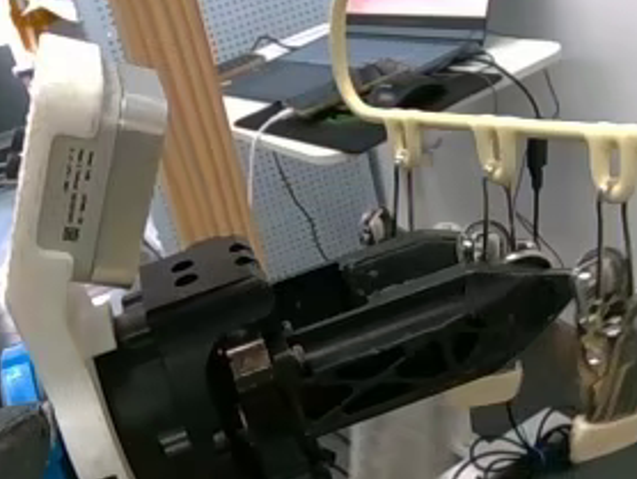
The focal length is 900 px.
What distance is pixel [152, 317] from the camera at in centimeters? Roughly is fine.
20 cm
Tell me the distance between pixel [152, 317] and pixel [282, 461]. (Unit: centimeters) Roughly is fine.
4 cm
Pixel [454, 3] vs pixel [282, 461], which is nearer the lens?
pixel [282, 461]
